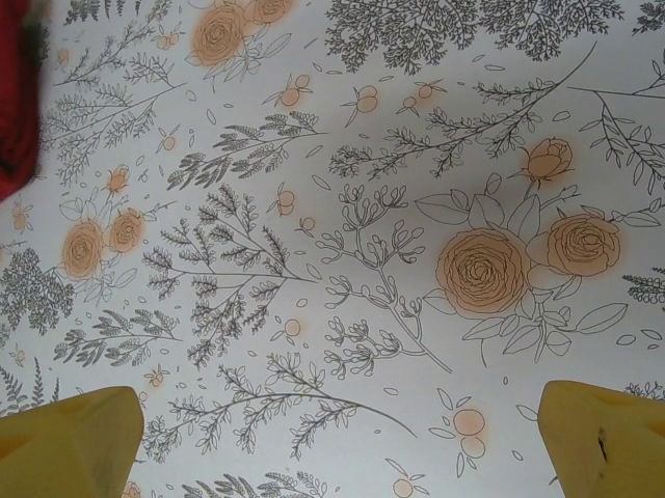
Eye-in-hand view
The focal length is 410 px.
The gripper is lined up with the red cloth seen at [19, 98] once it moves 24.4 centimeters left and 4.6 centimeters up.
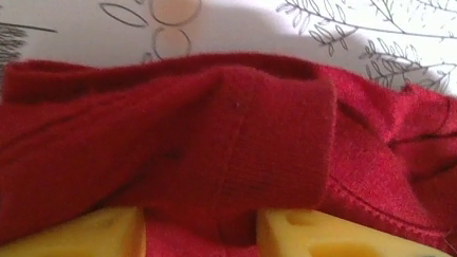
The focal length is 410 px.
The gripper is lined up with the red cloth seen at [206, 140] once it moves 0.1 centimeters right and 2.1 centimeters up.
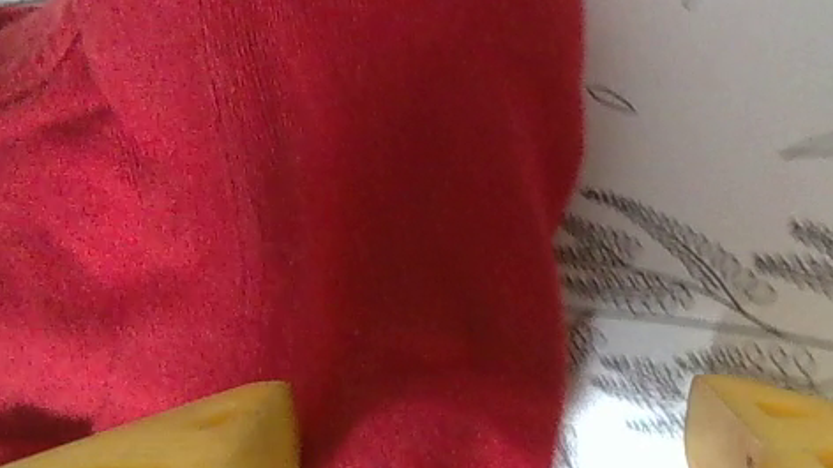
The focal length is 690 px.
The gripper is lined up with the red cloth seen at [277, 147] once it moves 2.8 centimeters left and 3.4 centimeters up.
